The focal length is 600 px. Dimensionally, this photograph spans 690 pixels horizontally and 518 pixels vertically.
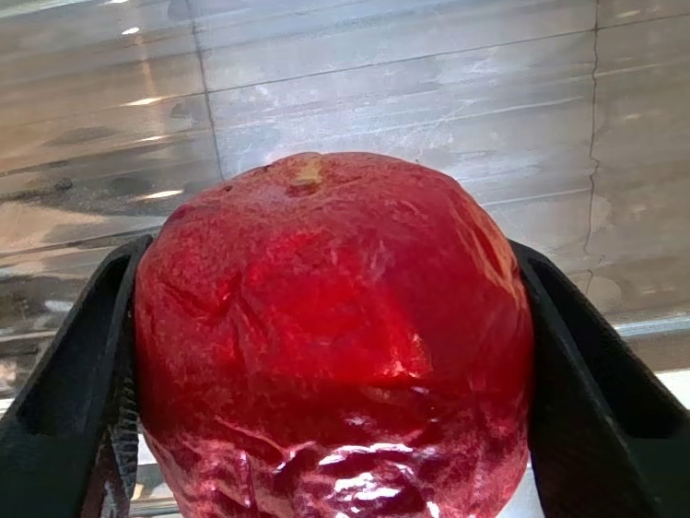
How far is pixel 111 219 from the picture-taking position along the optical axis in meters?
1.000

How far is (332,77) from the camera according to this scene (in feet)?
3.064

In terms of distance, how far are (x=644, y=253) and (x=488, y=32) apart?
451 millimetres

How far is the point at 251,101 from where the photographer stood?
939mm

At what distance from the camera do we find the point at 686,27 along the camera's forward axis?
939 mm

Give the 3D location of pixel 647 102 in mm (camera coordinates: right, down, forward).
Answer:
(455, -237, 973)

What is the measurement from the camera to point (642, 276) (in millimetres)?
1070

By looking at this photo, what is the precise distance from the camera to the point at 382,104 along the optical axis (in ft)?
3.123

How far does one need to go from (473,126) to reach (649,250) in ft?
1.209

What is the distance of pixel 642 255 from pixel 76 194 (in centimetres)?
96.2

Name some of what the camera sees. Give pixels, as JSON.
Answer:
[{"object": "red fruit", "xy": [332, 357]}]

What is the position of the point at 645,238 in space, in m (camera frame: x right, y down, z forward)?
(0.489, -0.033, 1.047)

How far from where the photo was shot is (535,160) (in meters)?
0.994

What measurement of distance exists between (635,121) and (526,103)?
0.171m

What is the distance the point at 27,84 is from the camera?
91.3 centimetres
